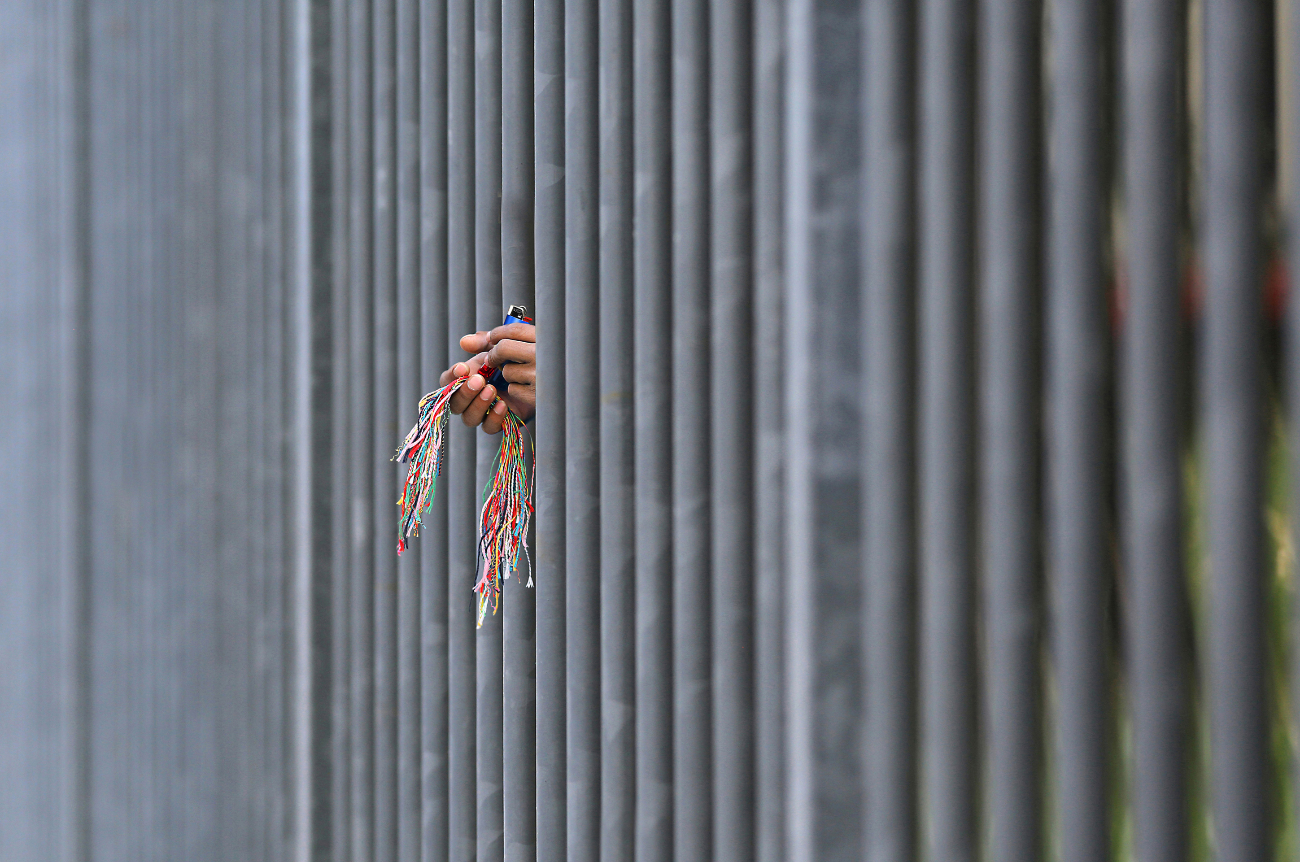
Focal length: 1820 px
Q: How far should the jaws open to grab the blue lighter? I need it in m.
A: 0.02 meters
